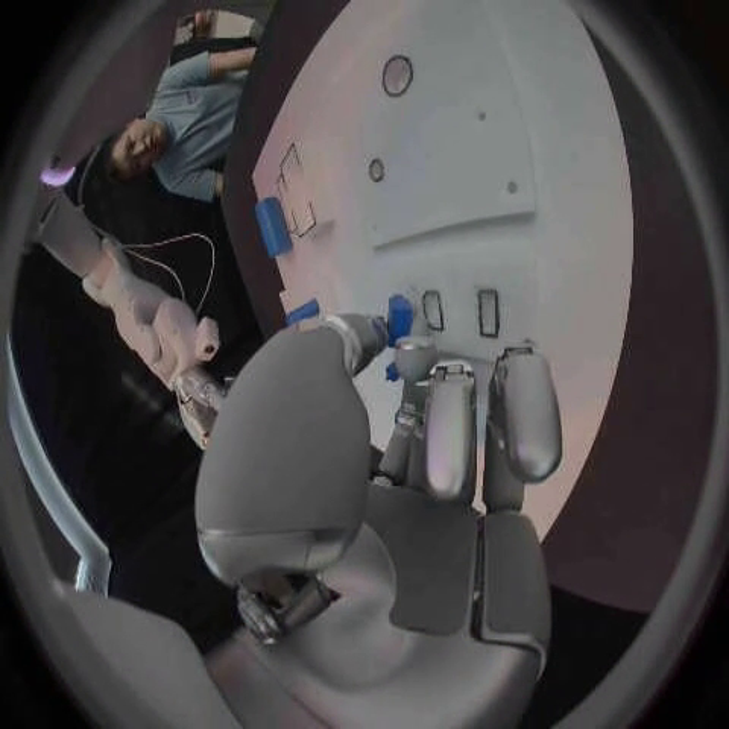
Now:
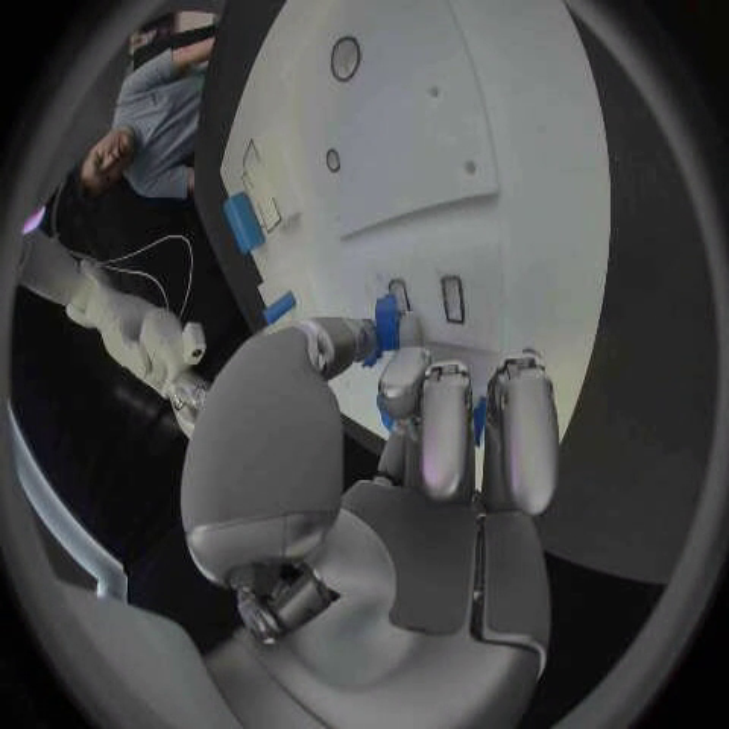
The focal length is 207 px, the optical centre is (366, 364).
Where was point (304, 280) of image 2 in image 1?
[331, 289]
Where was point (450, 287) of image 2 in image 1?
[486, 302]
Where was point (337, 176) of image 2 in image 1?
[379, 186]
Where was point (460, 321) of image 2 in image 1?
[494, 335]
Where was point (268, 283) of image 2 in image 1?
[290, 290]
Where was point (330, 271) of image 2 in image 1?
[360, 281]
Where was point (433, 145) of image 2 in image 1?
[478, 163]
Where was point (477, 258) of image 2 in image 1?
[514, 275]
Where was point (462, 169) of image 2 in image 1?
[503, 188]
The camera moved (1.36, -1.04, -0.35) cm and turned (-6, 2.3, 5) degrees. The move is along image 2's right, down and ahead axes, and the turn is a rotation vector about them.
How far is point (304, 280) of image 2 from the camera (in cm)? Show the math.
In image 1: (331, 289)
Lens distortion: too large to triangulate
Depth ≈ 20.4 cm
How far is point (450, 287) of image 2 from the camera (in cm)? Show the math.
In image 1: (486, 302)
Lens distortion: too large to triangulate
Depth ≈ 10.4 cm
